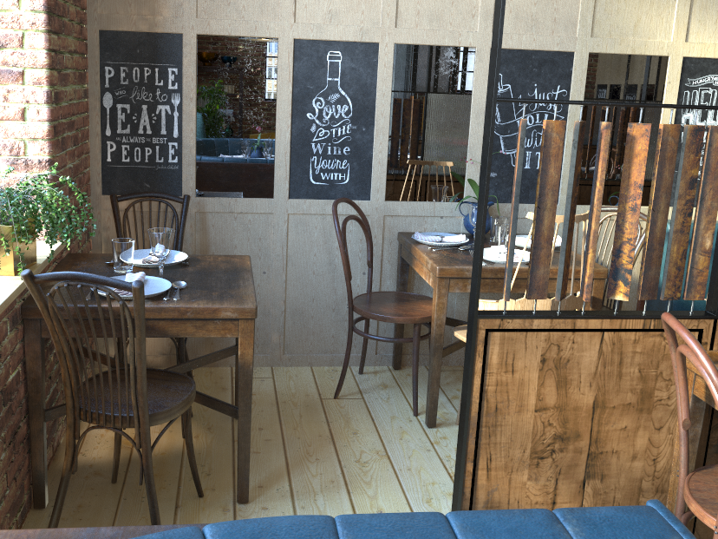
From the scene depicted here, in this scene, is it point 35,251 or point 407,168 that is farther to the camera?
point 407,168

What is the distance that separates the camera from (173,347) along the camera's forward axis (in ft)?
12.6

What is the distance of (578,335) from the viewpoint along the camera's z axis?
2.23m

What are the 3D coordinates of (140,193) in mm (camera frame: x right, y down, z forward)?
(-1020, -355, 3499)

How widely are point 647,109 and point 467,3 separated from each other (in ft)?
3.59

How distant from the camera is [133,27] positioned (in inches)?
135

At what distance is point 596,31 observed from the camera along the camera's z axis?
3.83 meters

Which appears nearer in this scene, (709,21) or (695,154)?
(695,154)

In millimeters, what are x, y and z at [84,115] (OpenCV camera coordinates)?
(-1249, -697, 3393)

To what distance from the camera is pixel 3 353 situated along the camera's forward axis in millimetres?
2185

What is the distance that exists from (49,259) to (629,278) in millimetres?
1770

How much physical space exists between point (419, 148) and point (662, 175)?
1773 millimetres

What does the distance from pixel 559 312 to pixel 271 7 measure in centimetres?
212

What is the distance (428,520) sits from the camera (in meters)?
1.15

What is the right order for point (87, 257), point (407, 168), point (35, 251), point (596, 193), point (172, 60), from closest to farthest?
point (596, 193) < point (35, 251) < point (87, 257) < point (172, 60) < point (407, 168)

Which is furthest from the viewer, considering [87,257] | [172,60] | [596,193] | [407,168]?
[407,168]

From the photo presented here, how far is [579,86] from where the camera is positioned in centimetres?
387

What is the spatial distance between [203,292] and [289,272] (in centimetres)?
127

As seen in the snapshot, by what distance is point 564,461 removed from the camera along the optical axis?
233 cm

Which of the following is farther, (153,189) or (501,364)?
(153,189)

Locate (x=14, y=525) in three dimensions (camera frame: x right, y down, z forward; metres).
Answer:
(-1.07, 0.80, 2.35)

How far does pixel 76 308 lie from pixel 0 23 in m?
1.22

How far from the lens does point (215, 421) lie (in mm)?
3297
